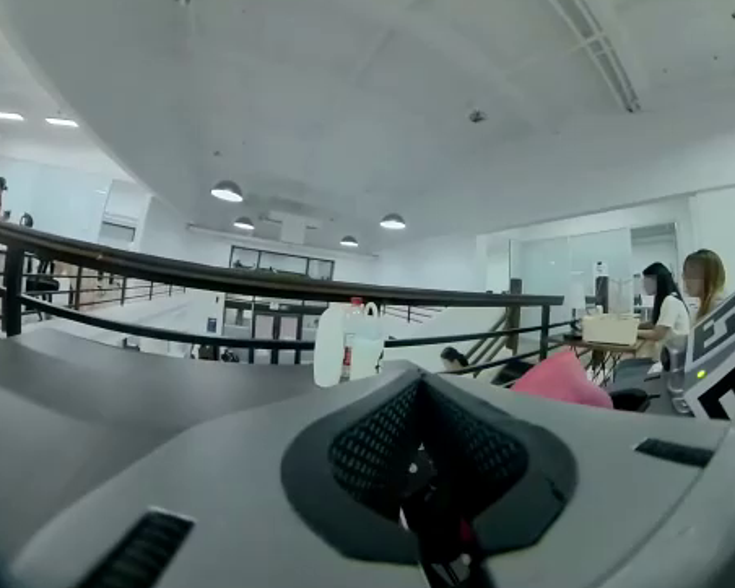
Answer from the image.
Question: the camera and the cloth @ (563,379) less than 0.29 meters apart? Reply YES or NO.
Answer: YES

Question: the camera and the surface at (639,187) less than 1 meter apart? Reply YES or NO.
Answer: NO

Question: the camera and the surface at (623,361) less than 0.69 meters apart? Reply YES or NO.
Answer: NO

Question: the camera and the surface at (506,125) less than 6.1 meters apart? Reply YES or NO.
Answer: YES

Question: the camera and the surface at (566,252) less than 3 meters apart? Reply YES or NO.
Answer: NO

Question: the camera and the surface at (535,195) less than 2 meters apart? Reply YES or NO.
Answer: NO

